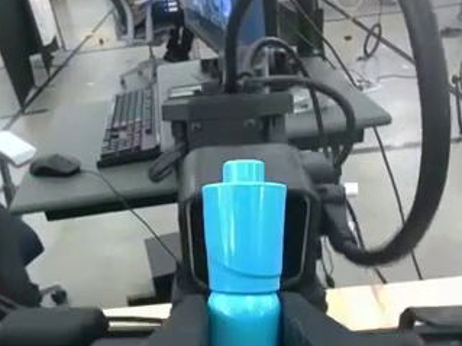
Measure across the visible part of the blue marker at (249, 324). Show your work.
True span ≈ 1.4 cm
Edges: (209, 324), (278, 324)
Apparent span = 278 - 209 = 69 px
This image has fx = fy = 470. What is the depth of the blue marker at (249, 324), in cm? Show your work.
Depth = focal length * true span / apparent span = 470 * 1.4 / 69 = 9.5 cm
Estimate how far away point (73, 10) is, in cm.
508.0
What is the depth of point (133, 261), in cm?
224.7
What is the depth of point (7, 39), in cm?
367.3
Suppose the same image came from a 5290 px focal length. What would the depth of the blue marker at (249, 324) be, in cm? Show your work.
Depth = focal length * true span / apparent span = 5290 * 1.4 / 69 = 107.3 cm
